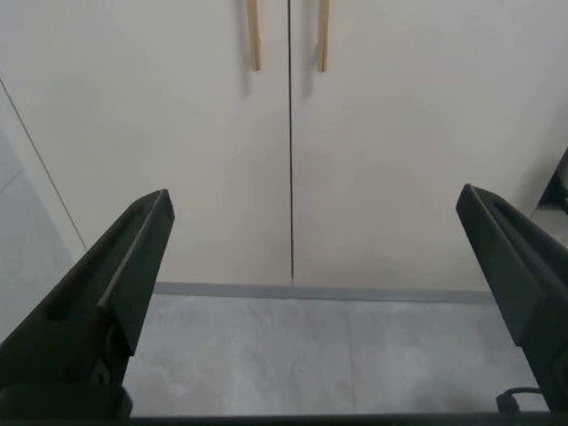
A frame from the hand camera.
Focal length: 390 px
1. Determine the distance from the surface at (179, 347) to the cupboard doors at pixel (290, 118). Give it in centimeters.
approximately 53.6 centimetres
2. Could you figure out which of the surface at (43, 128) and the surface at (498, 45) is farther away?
the surface at (43, 128)
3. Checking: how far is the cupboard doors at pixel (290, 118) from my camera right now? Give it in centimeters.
approximately 55.0 centimetres
